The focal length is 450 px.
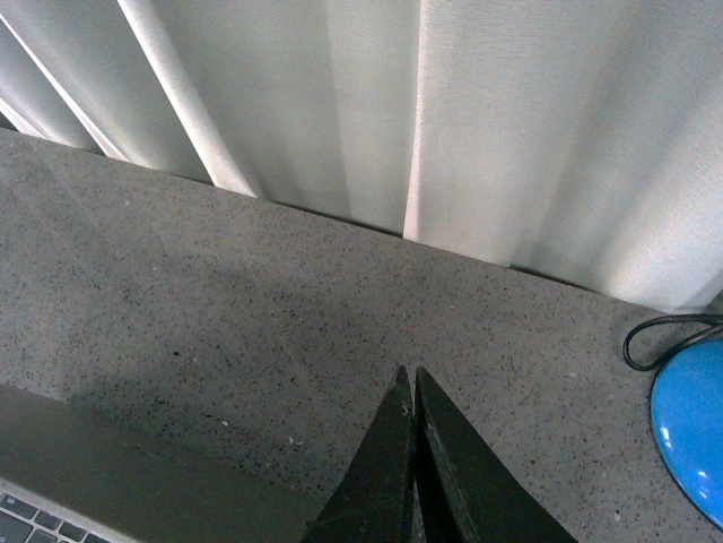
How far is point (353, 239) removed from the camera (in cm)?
39.1

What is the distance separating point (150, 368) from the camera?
1.107 feet

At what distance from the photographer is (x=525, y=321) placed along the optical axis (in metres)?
0.341

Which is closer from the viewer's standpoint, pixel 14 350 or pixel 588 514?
pixel 588 514

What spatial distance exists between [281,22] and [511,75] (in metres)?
0.164

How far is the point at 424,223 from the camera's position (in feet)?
1.174

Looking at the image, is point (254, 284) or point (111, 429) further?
point (254, 284)

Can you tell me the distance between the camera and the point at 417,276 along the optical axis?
1.205 ft

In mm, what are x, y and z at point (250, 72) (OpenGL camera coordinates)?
(-84, 153, -334)

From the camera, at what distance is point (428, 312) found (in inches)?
13.76

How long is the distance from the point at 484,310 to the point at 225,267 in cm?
21.6

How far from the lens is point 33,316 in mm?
368

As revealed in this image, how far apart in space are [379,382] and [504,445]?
93 millimetres

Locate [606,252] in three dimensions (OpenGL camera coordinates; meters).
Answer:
(0.191, 0.019, -0.350)

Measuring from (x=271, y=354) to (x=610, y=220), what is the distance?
0.273 meters

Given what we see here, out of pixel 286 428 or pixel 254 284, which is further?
pixel 254 284

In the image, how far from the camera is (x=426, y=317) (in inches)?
13.69

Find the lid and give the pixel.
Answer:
(114, 476)
